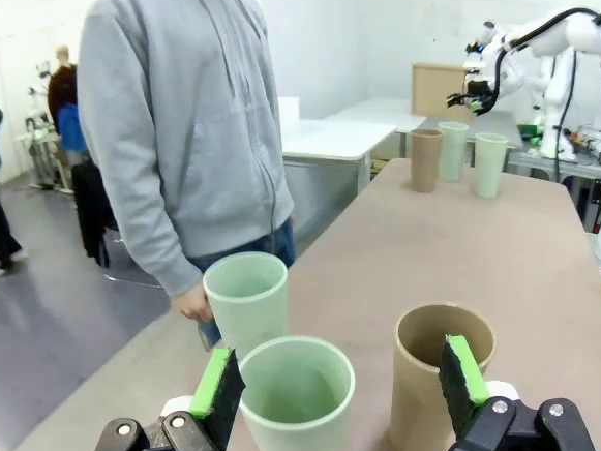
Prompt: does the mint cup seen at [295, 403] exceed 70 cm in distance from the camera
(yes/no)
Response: No.

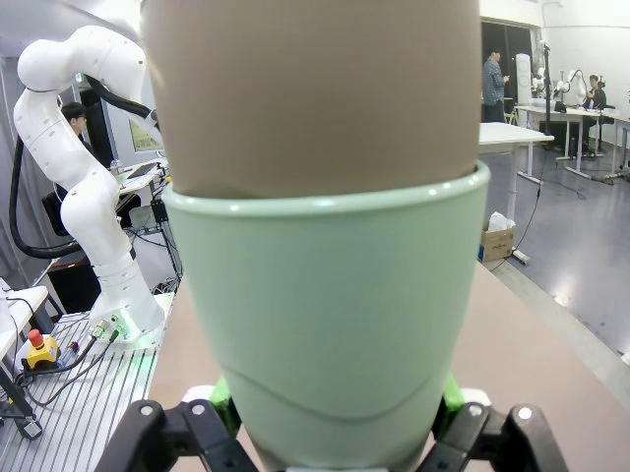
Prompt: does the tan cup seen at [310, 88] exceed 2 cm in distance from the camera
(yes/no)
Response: Yes.

